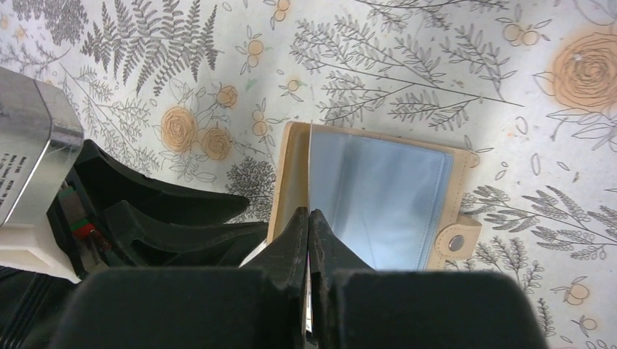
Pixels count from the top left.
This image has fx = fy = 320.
The real-world distance between the spot at pixel <543, 184> and the spot at pixel <521, 211> is approximately 2.0 cm.
From the viewpoint of this photo, the spot at pixel <543, 184> is 18.6 cm away.
The distance from the spot at pixel <225, 230> to the spot at pixel <382, 152> is 10.7 cm.
Measured from the camera, the spot at pixel <225, 230> is 19.7 cm away.
Relative to the camera, the spot at pixel <554, 225> is deeper than the spot at pixel <105, 224> by 5.4 cm.
Going straight from the spot at pixel <105, 224> to the spot at pixel <554, 225> covers 23.9 cm.
